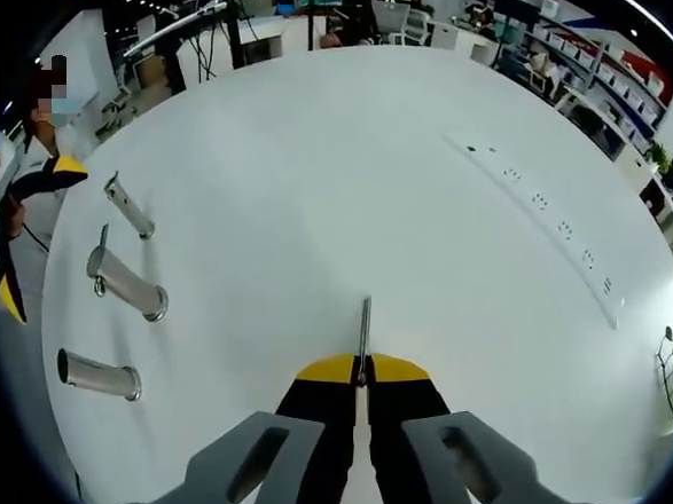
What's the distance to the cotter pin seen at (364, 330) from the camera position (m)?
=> about 0.130 m
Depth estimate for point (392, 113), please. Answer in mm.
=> about 254 mm
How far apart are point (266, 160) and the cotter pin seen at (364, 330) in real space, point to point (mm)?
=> about 168 mm
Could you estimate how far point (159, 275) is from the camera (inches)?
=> about 5.8 in
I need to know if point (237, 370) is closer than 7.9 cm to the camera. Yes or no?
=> no
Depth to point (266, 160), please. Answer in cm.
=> about 20.6 cm
